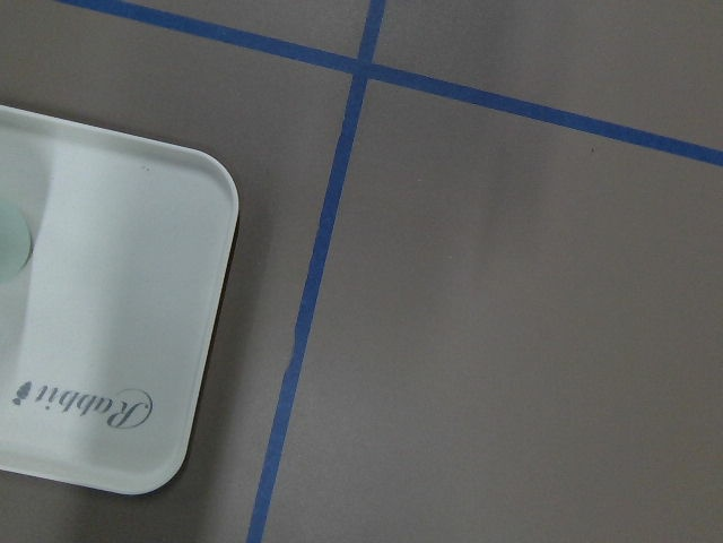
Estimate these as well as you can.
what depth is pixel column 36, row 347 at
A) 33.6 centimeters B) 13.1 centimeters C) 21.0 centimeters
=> A
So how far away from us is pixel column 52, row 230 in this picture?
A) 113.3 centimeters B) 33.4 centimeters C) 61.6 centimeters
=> B
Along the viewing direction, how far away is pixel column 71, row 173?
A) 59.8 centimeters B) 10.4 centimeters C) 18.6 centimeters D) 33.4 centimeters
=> D
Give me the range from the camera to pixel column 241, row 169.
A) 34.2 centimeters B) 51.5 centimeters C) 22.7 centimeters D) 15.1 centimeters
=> A
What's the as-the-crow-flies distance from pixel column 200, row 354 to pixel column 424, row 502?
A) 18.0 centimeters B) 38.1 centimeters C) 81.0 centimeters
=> A
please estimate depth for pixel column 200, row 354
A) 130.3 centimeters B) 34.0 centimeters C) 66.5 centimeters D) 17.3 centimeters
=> B
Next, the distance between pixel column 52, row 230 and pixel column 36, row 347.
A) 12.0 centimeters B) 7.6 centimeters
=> B
